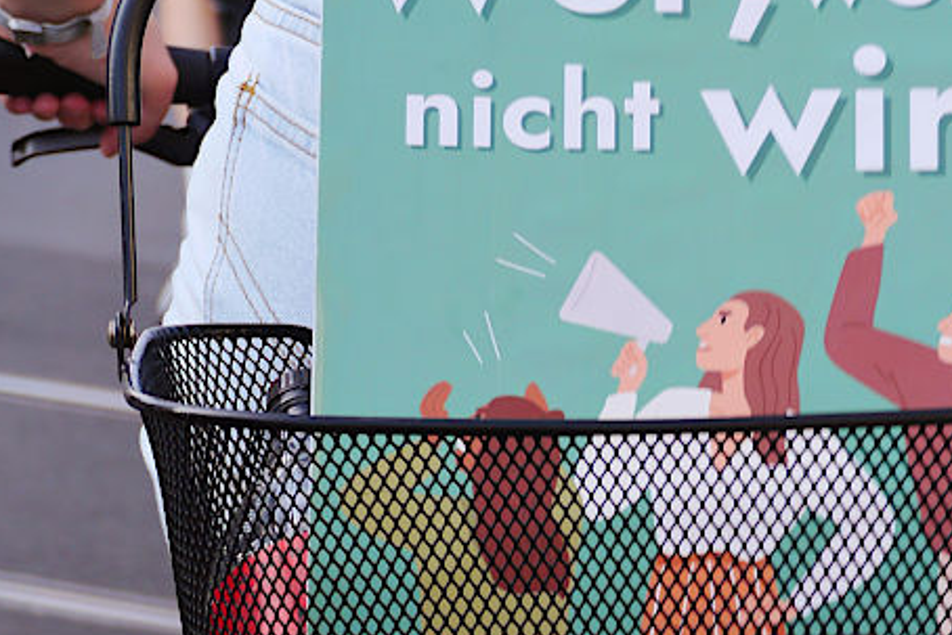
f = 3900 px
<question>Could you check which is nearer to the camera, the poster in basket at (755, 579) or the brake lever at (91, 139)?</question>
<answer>The poster in basket</answer>
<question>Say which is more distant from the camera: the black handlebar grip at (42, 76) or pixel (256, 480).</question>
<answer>The black handlebar grip at (42, 76)</answer>
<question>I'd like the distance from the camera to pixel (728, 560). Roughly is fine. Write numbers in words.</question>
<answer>One hundred thirty-two centimetres</answer>
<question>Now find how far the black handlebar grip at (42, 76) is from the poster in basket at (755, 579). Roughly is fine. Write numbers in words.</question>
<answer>Sixty-one centimetres</answer>
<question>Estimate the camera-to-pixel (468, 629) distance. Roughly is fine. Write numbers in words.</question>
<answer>One hundred thirty-three centimetres</answer>
